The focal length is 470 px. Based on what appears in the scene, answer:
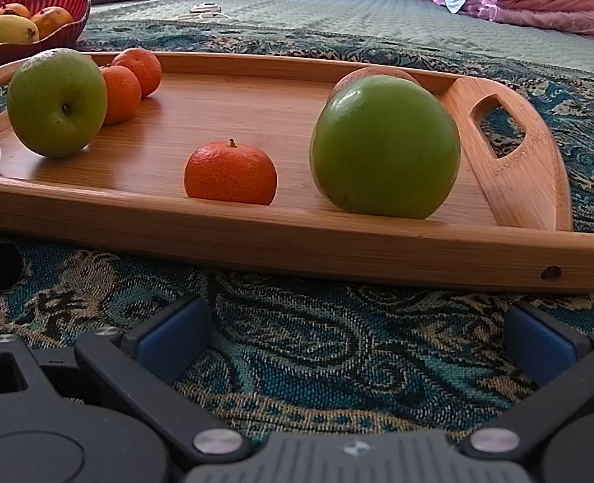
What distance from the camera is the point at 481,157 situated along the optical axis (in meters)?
0.24

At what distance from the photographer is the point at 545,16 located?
1.08 m

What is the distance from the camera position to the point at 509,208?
7.52 inches

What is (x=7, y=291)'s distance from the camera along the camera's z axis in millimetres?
151

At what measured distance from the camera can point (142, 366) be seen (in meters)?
0.08

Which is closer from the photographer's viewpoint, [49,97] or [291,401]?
[291,401]

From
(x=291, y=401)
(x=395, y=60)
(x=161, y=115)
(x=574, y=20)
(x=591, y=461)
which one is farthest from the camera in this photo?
(x=574, y=20)

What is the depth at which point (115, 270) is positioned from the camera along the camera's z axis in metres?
0.17

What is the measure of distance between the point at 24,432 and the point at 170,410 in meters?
0.02

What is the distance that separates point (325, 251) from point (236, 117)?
0.16 metres

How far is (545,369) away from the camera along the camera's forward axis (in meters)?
0.10

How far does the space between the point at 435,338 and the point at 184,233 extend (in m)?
0.09

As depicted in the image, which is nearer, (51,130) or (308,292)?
(308,292)

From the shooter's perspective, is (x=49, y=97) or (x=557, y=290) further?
(x=49, y=97)

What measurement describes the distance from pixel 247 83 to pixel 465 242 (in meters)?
0.26

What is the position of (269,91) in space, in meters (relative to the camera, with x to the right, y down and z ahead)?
(-0.022, -0.111, 0.341)

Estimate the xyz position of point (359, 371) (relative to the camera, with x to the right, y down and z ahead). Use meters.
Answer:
(0.017, 0.038, 0.133)

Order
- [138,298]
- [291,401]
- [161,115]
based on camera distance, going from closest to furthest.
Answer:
[291,401] < [138,298] < [161,115]

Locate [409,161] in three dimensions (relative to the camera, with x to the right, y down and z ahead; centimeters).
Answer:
(3.8, -2.7, 15.6)

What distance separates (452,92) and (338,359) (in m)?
0.27

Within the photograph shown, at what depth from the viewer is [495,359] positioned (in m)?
0.13

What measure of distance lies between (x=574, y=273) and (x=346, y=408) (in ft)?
0.32

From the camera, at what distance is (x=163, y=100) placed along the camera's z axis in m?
0.32
